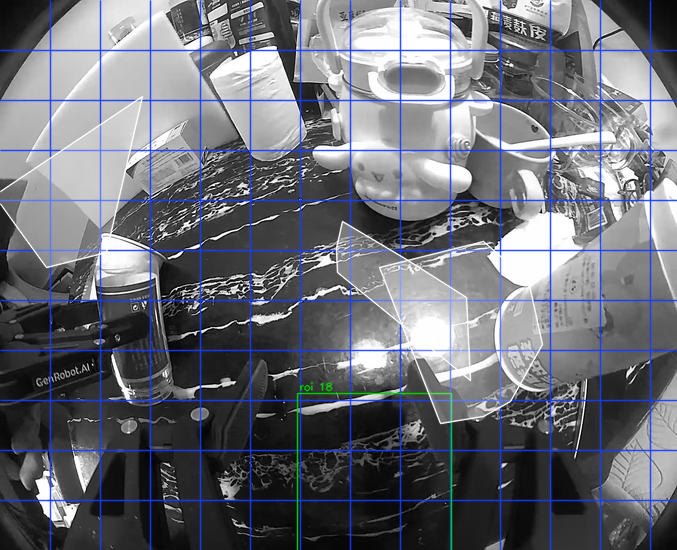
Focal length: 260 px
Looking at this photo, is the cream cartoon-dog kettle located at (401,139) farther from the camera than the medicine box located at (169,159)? no
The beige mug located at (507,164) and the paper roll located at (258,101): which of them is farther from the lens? the paper roll
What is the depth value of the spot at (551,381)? ~12.1 centimetres
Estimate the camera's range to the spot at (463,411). ~7.3 centimetres
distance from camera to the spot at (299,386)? ~19.1 centimetres
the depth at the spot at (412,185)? ~14.6 centimetres
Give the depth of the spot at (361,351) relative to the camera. ~19.2 centimetres
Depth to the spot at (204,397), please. ~20.1 centimetres
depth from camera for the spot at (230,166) ~30.3 centimetres
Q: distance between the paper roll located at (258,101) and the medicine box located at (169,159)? ~17.4 centimetres
